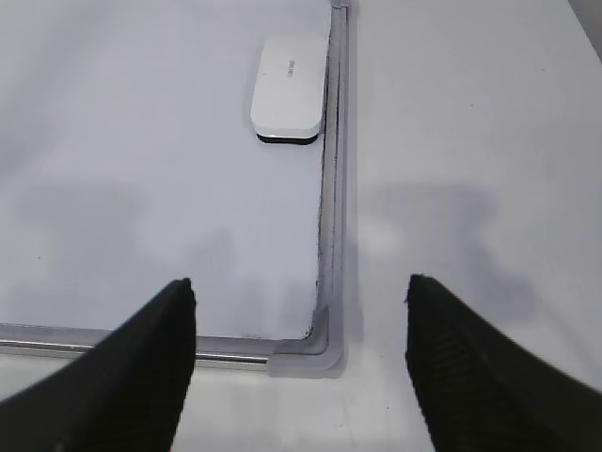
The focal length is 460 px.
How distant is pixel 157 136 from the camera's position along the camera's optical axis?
0.413m

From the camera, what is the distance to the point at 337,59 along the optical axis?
1.549 ft

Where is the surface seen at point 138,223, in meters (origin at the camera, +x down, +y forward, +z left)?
(0.011, 0.359, 0.127)

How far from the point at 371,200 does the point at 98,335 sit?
0.721 feet

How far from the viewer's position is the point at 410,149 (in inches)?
15.90

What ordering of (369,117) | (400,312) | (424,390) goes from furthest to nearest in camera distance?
(369,117)
(400,312)
(424,390)

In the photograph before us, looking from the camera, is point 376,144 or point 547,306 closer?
point 547,306

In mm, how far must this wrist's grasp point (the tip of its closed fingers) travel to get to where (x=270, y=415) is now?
190

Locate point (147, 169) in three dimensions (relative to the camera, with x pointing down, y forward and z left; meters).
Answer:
(-0.033, 0.390, 0.132)

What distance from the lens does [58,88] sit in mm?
449

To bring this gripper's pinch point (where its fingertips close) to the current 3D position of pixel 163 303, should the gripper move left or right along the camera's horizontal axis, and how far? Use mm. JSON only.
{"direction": "left", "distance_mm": 29}

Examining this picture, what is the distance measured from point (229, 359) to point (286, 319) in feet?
0.152

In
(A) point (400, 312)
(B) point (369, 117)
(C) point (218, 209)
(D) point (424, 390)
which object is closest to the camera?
(D) point (424, 390)

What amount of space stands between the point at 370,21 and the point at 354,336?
35.8 centimetres

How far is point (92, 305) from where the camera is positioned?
1.049 feet

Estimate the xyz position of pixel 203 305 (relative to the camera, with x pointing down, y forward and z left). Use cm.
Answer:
(6.7, 31.9, 6.9)

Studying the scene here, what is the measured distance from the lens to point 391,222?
360mm

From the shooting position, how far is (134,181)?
1.257ft

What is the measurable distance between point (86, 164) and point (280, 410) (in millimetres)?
259

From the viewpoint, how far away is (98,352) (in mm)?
83

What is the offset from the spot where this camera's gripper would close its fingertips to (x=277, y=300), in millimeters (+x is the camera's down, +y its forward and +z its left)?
(39, 200, 16)

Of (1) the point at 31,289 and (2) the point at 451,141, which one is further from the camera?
(2) the point at 451,141

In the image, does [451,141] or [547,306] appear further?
[451,141]

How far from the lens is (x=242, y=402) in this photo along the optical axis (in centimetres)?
28.5

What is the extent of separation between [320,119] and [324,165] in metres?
0.043

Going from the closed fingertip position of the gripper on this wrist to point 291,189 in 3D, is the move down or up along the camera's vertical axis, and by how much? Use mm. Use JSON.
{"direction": "up", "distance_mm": 41}

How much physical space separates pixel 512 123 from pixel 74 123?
1.299 ft
